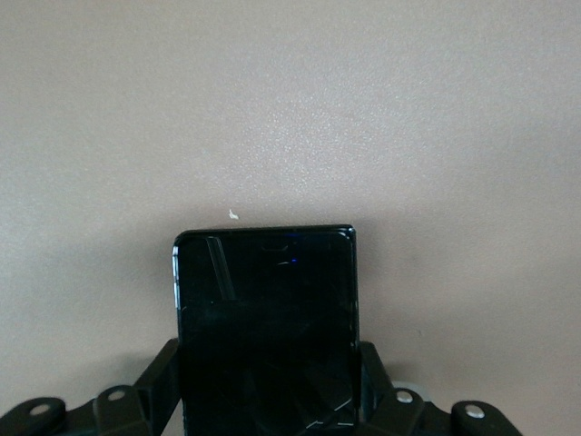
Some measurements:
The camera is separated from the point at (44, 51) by 140 millimeters.
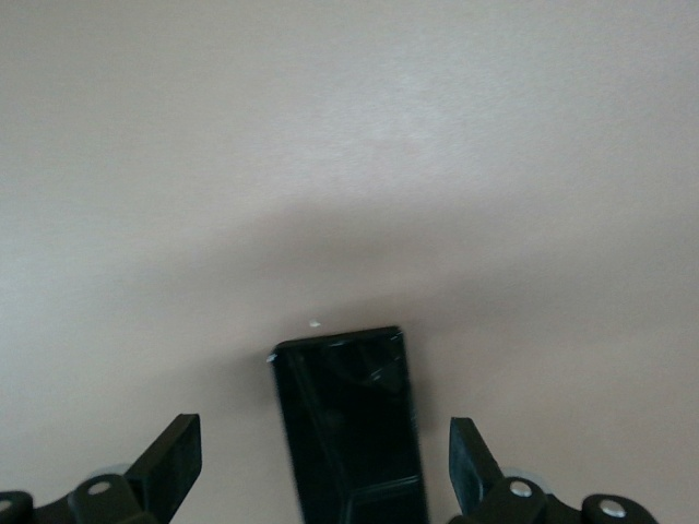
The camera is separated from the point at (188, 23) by 201 millimeters.
